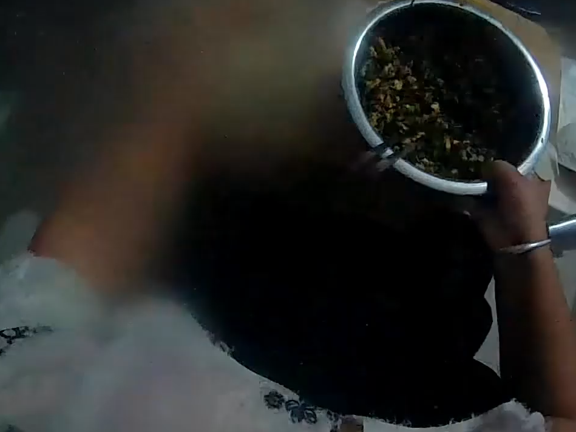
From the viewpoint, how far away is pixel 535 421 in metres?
0.193

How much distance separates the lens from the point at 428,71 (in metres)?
0.434

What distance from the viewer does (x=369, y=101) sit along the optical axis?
0.383 meters

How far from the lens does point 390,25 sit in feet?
1.453

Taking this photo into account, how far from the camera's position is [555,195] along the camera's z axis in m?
0.438

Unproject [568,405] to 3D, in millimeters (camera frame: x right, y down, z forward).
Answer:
(256, 193, 250)

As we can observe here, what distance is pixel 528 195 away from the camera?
420 mm

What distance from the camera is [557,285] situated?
0.283 meters

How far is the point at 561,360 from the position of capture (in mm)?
261

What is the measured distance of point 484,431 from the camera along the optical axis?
19.9 centimetres
